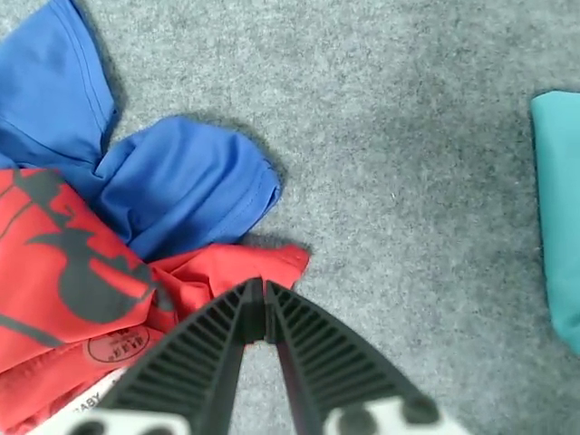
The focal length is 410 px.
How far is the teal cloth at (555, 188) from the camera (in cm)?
23.5
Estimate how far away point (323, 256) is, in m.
0.257
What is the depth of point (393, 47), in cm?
25.0
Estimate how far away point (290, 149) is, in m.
0.258
